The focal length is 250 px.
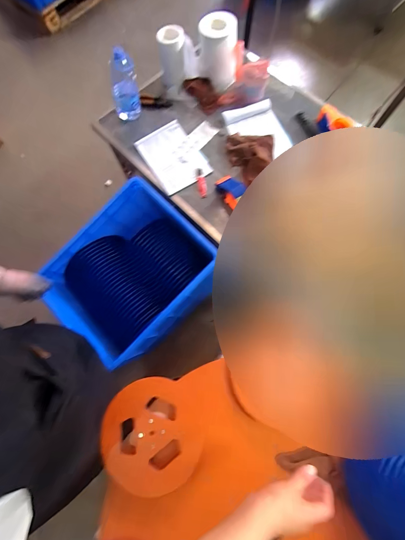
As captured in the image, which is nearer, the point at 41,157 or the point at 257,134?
the point at 257,134

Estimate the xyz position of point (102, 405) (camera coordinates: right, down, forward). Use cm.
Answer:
(-25.9, 35.1, 64.8)

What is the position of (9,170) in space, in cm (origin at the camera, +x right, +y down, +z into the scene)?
(-132.8, -68.9, 171.7)

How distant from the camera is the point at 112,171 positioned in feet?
4.96

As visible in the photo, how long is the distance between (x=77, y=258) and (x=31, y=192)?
108.3 centimetres

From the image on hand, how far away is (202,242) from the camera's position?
0.88 m

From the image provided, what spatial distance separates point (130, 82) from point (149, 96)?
11.8cm

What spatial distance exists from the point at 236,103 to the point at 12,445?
49.48 inches

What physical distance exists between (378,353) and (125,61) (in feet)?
4.78

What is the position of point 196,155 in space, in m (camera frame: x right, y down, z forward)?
(-0.028, -0.490, 1.064)

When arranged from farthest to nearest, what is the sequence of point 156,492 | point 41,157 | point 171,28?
point 41,157 → point 171,28 → point 156,492

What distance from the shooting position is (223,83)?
125.0 cm

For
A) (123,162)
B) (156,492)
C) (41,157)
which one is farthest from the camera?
(41,157)

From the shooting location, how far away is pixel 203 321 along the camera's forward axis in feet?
4.12

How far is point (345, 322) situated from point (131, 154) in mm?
1144

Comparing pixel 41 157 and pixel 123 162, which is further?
pixel 41 157

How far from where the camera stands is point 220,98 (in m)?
1.10

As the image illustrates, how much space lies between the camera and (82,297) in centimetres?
104.0

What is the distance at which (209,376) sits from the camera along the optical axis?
0.69m

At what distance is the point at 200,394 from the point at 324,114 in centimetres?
113.2

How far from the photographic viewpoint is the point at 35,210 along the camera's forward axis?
5.671ft

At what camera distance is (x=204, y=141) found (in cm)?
106.1
